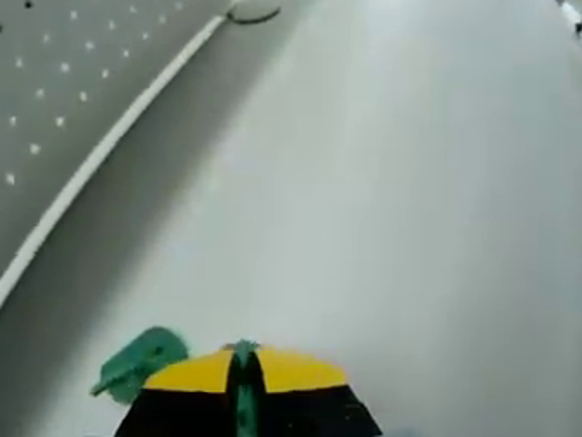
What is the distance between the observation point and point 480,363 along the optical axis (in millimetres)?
135

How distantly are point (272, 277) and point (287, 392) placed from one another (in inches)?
3.77

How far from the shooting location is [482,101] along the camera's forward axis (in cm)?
21.5

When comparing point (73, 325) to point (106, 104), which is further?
point (106, 104)

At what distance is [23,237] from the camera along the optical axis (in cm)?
19.2

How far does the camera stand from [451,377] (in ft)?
0.443

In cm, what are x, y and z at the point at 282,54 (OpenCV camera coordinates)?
(-0.4, -13.3, 27.7)

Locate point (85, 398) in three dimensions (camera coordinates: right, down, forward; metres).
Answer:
(-0.098, 0.094, 0.147)

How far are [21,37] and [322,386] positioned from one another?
0.749 ft

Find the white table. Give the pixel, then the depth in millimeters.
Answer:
(406,206), 184 millimeters

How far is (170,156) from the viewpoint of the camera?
0.231 meters

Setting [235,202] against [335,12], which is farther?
[335,12]

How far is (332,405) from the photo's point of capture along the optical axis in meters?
0.074

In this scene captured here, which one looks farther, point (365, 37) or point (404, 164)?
point (365, 37)

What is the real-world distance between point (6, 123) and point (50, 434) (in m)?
0.178

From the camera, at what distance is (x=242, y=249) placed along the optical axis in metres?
0.185

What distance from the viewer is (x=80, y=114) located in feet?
0.697

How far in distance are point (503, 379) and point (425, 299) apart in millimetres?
54
